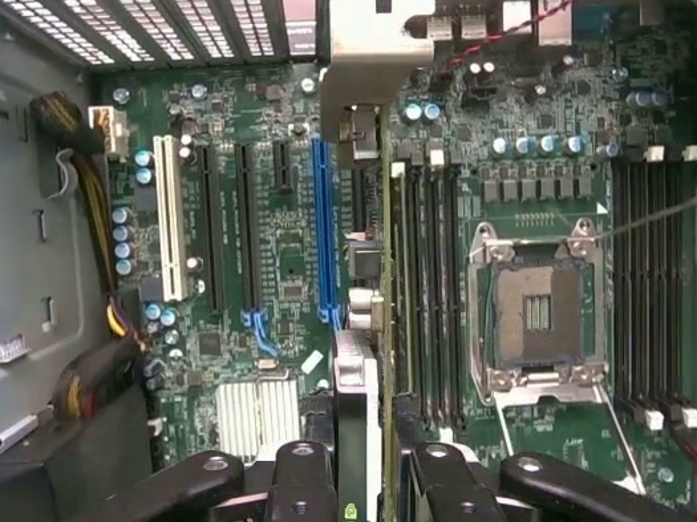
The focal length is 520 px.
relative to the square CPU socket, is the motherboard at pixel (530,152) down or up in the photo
up
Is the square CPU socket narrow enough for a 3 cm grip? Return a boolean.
False
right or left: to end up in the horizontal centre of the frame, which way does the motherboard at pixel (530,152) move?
left
